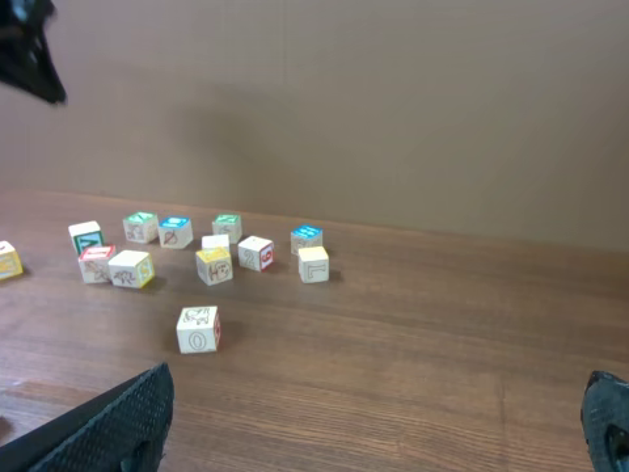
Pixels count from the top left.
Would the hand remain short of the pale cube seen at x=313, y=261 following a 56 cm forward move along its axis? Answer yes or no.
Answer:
No
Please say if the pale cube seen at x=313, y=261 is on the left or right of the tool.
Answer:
Left
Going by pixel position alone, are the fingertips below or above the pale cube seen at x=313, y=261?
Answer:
Below
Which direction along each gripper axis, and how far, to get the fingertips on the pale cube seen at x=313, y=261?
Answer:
Left by 7.5 cm, down by 15.5 cm, forward by 35.2 cm
